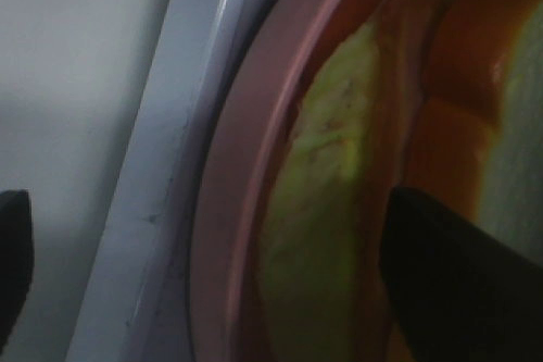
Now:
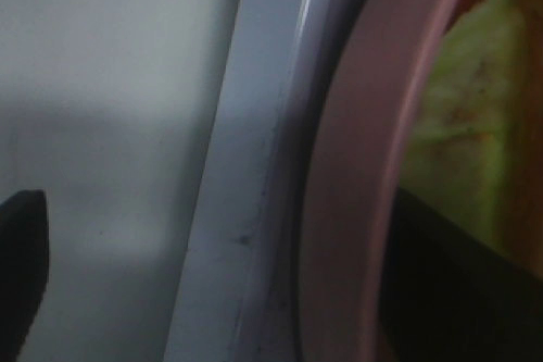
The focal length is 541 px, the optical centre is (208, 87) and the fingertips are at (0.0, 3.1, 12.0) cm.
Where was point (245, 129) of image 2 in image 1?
[161, 122]
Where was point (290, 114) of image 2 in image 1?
[198, 115]
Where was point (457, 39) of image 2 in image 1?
[335, 64]
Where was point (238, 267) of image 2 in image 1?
[145, 242]
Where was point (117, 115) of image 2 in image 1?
[51, 107]
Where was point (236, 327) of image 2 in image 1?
[139, 291]
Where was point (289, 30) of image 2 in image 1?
[202, 44]
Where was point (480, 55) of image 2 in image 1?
[350, 77]
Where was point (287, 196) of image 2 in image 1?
[189, 178]
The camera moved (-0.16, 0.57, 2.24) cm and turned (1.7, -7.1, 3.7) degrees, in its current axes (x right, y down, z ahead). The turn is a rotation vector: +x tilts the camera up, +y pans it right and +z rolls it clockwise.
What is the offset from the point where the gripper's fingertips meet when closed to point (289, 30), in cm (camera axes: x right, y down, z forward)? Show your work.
In image 1: (202, 44)
Lens distortion: small
Without the rotation = (202, 44) rotated by (-1.7, 7.1, -3.7) degrees = (267, 58)
Disparity in y = 58 - 30 = 28 px
Pixels from centre = 58 - 87 = -29 px
Depth = (focal length * move down - pixels from centre * move ahead) / disparity = (541 * 0.57 - (-29) * 2.24) / 28 = (308.37 - (-64.96)) / 28 = 373.33 / 28 = 13.3 cm
Right of the camera = (x - centre x) * depth / focal length = (289 - 208) * 13.3 / 541 = 2.0 cm
Down from the camera = (y - centre y) * depth / focal length = (30 - 87) * 13.3 / 541 = -1.4 cm
From the fingertips = (right, down, depth) - fingertips = (2.0, -1.4, 13.3) - (0.0, 3.1, 12.0) = (2.0, -4.5, 1.3) cm
If I closed now, would that point be between the fingertips? no
